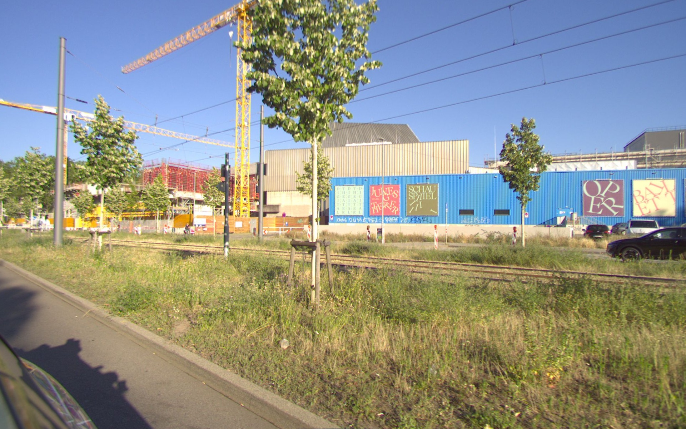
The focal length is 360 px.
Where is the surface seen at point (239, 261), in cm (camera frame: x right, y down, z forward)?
(-289, 138, 1053)

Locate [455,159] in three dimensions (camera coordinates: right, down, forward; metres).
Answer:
(22.28, -9.92, 67.49)

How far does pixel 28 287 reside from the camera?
324 inches

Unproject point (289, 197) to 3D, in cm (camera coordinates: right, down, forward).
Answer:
(-1038, -320, 7665)

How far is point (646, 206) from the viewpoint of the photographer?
4246 centimetres

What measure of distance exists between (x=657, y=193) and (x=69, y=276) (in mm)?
55761

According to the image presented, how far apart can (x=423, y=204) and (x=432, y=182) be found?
10.5 feet

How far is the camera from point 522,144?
49.0 feet

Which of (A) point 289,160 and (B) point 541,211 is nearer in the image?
(B) point 541,211

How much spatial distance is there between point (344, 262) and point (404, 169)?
193 ft

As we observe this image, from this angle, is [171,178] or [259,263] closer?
[259,263]

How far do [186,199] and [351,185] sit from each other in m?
30.6

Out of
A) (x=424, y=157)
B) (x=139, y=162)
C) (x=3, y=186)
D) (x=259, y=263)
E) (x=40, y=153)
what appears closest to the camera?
(x=259, y=263)

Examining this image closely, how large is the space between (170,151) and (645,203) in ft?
168

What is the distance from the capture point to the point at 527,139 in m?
14.9

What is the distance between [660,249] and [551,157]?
630 cm

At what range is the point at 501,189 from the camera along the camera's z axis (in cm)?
4700

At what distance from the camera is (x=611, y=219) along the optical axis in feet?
142

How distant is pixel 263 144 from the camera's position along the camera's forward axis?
25826 mm

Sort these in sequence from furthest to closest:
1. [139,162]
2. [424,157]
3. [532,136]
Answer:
1. [424,157]
2. [532,136]
3. [139,162]

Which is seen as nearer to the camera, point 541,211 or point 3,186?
point 3,186

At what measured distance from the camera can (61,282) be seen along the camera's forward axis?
323 inches

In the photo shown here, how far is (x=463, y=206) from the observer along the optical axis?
48.2 m
